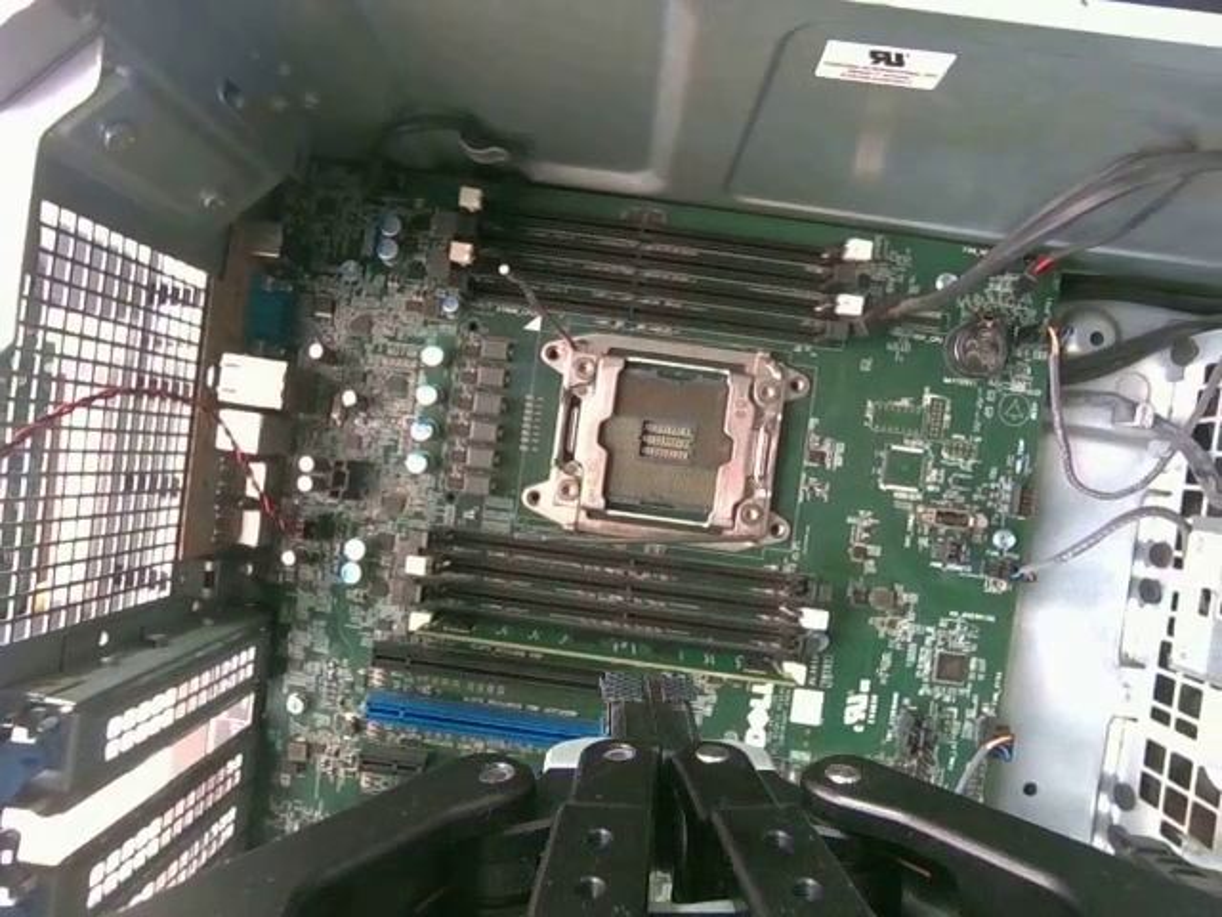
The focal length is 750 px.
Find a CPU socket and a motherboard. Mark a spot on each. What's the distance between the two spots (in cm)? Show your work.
CPU socket: at (669, 428), depth: about 29.0 cm
Motherboard: at (613, 434), depth: about 28.9 cm
Gap in the image plane: about 2.1 cm
Depth gap = 29.0 - 28.9 = 0.1 cm
Straight-line distance = sqrt(gap in the image plane^2 + depth gap^2) = sqrt(2.1^2 + 0.1^2) = 2.1 cm
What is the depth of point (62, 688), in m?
0.195
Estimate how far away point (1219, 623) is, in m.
0.265
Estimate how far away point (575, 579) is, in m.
0.290
